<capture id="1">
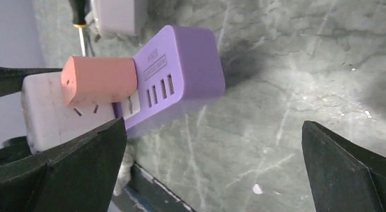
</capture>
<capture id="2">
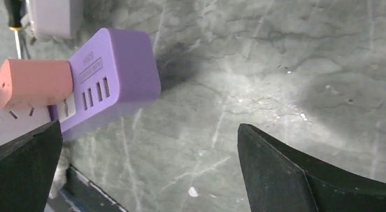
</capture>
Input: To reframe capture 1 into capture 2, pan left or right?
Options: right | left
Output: right
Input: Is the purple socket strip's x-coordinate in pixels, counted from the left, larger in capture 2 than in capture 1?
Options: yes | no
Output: no
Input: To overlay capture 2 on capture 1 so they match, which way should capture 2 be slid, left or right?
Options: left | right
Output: right
